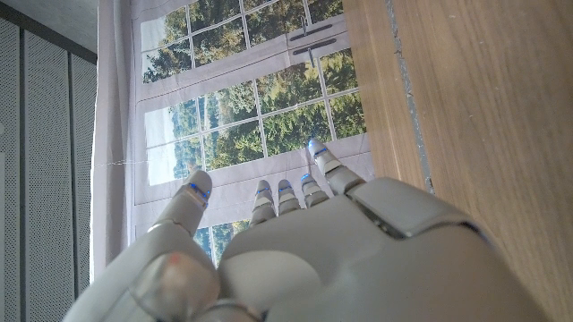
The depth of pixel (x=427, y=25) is 0.21 meters.
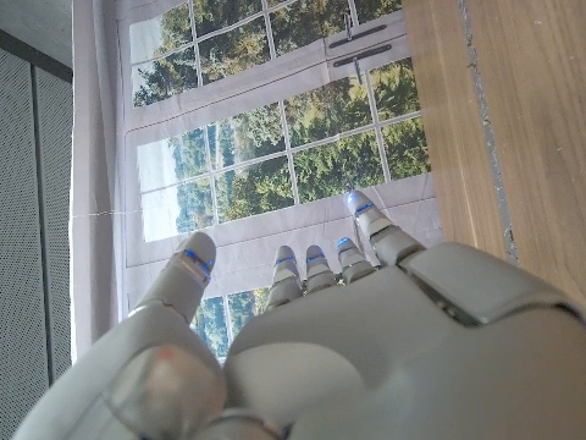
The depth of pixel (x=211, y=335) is 0.61 meters.
